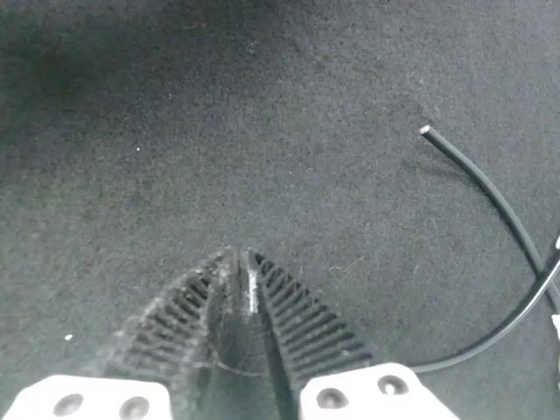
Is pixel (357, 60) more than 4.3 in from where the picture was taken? Yes
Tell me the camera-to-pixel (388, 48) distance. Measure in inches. 7.5
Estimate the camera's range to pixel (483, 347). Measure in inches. 7.3
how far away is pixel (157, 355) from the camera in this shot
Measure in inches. 3.5
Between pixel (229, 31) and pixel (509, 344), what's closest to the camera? pixel (229, 31)
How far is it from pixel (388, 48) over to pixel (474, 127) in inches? 2.4
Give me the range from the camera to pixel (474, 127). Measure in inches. 8.0
